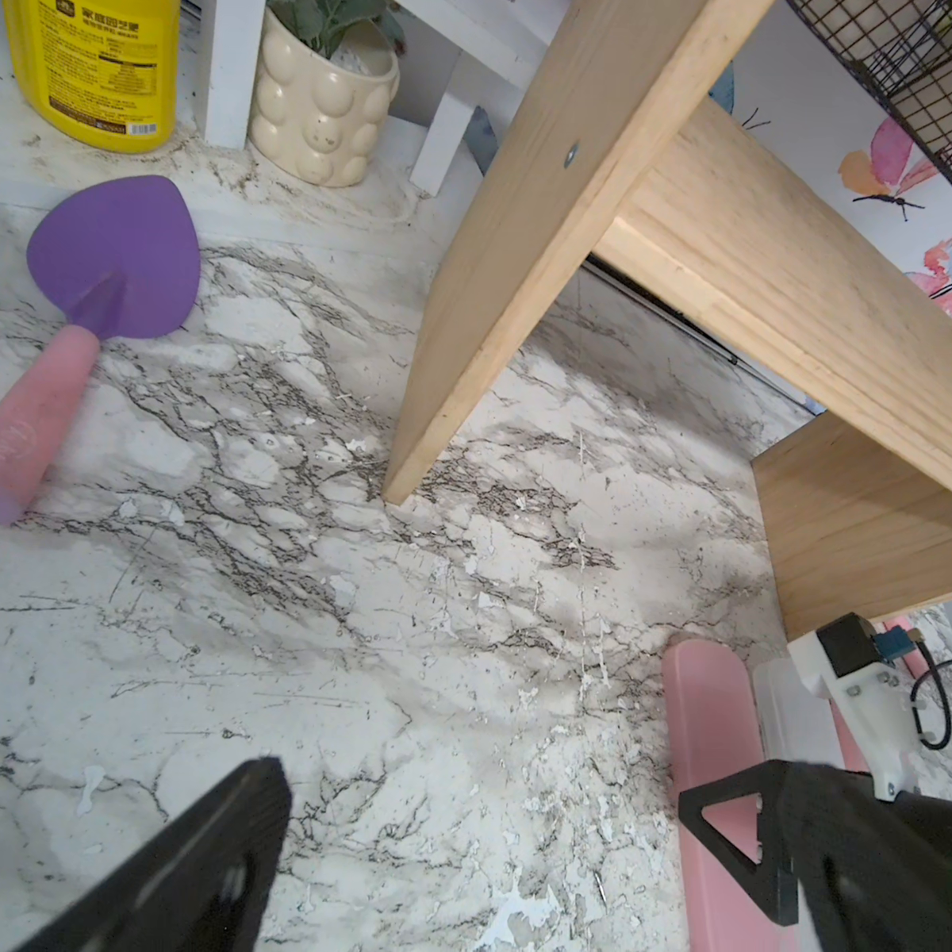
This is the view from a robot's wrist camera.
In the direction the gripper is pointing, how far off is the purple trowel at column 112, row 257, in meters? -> 0.249 meters.
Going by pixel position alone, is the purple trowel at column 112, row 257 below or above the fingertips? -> Above.
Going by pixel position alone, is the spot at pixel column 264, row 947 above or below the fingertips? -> Below.
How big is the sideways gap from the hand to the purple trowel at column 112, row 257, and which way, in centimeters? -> Left: 23.0 centimeters.
